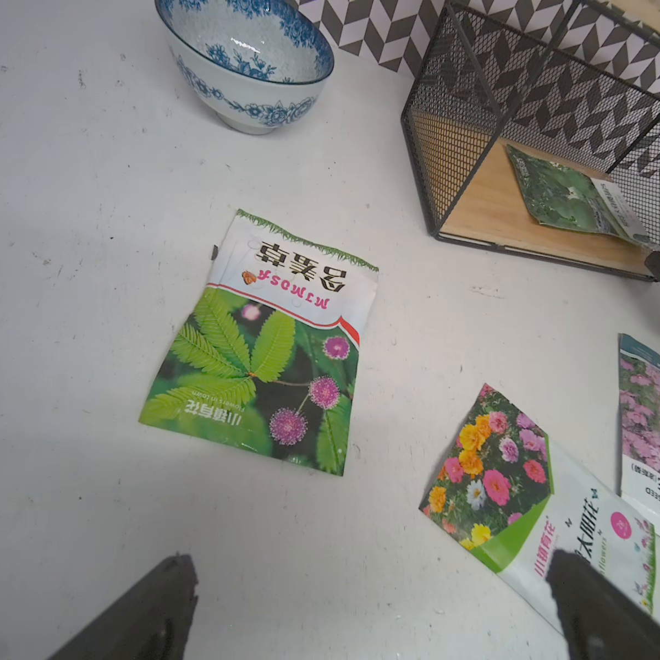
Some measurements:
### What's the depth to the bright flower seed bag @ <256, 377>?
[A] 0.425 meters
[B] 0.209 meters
B

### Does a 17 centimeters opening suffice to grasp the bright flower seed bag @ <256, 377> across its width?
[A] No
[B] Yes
B

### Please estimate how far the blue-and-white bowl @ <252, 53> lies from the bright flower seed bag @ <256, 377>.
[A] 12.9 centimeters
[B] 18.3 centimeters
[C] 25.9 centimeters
C

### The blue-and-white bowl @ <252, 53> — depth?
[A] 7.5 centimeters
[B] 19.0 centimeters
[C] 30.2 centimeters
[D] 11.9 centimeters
C

